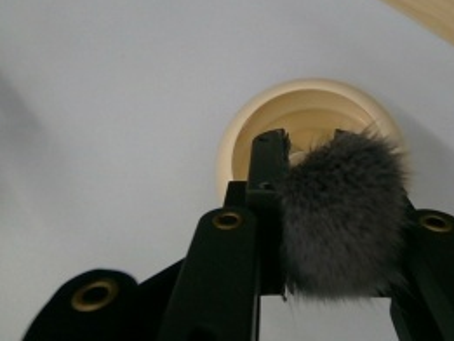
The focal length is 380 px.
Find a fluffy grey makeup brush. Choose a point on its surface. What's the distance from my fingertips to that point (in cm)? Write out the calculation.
Where the fingertips would meet: at (300, 154), depth ≈ 11.2 cm
Fluffy grey makeup brush: at (341, 188), depth ≈ 7.2 cm
Forward = object depth - fingertip depth = 7.2 - 11.2 = -4.0 cm
Right of the fingertips ≈ 0.5 cm
Down from the fingertips ≈ 0.4 cm
Distance = √(forward² + right² + down²) = √((-4.0)² + 0.5² + 0.4²) = 4.1 cm
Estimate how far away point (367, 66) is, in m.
0.314
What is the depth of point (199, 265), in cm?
6.2
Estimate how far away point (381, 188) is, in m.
0.071
